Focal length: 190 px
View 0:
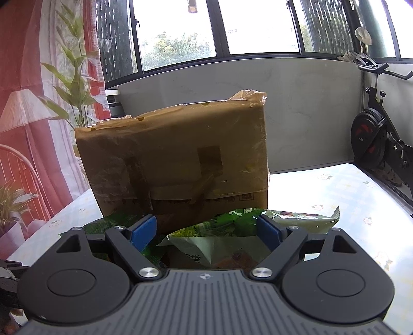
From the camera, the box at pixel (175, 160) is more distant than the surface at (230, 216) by 6.2 cm.
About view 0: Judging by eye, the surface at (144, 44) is 141.8 cm from the camera.
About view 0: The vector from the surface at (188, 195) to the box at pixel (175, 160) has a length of 5.5 cm.
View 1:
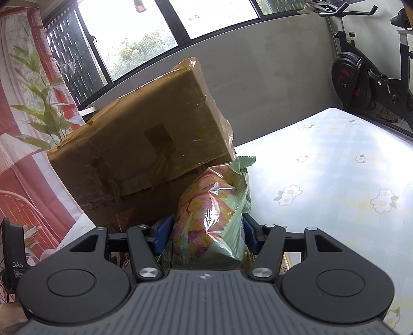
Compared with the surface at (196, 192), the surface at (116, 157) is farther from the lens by 12.1 cm.
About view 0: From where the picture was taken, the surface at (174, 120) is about 22.8 cm away.
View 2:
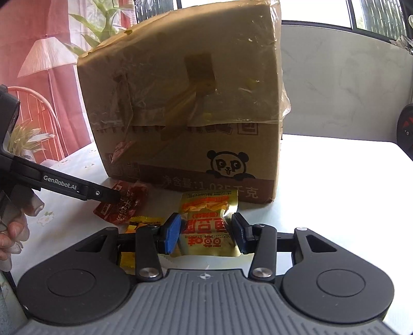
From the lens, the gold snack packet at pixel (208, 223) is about 13.2 cm away.
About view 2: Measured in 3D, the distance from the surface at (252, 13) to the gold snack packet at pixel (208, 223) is 17.7 cm.
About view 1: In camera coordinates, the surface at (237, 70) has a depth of 138.5 cm.
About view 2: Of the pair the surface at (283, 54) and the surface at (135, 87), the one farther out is the surface at (283, 54).
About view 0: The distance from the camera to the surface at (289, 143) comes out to 157.8 cm.
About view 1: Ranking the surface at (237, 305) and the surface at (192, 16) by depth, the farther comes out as the surface at (192, 16).
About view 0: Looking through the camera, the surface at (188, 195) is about 27.0 cm away.
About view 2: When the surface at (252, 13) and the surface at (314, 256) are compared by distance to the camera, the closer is the surface at (314, 256).
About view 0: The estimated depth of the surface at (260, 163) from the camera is 24.0 cm.
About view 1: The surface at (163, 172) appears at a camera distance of 25.9 cm.
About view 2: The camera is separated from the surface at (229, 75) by 16.1 cm.
